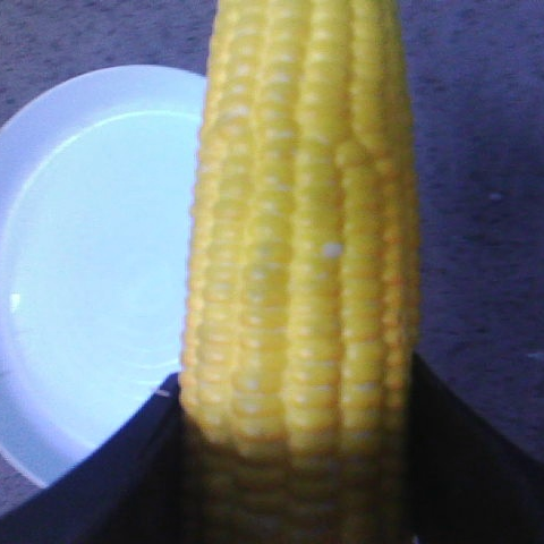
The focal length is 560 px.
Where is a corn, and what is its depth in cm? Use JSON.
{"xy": [300, 329], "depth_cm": 8.4}
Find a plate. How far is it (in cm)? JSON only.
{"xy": [64, 255], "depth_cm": 25.9}
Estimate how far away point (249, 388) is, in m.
0.084
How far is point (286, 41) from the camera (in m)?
0.094
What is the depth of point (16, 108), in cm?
27.9
